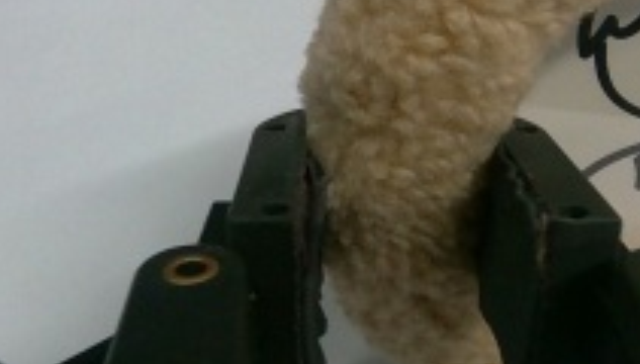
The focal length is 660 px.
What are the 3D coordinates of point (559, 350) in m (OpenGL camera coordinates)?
(0.028, -0.020, -0.077)

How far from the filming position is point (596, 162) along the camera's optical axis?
0.378 feet

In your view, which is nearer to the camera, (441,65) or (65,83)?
(441,65)

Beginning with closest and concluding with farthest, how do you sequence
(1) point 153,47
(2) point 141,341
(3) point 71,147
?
(2) point 141,341 < (3) point 71,147 < (1) point 153,47

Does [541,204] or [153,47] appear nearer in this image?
[541,204]

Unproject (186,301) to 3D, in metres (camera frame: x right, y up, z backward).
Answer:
(-0.013, -0.012, -0.067)

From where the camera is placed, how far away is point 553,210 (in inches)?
2.91

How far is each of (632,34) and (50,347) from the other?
0.13 meters

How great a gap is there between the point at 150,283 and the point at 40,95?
136mm

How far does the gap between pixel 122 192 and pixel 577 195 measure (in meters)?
0.12

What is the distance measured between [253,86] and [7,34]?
7.9cm

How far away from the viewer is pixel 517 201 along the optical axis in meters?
0.08

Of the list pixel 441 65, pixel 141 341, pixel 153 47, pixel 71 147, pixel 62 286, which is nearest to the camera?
pixel 141 341

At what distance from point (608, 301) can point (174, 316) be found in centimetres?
4.6

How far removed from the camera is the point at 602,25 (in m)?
0.10

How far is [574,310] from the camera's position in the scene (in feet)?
0.25

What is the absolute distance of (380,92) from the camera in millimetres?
86

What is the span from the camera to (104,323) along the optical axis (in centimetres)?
14.7

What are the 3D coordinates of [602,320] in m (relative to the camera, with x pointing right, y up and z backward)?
(0.032, -0.015, -0.074)

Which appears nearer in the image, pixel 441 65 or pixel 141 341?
pixel 141 341

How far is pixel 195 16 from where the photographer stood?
8.16 inches

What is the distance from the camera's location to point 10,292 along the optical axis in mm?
151

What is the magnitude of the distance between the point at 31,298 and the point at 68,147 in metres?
0.04
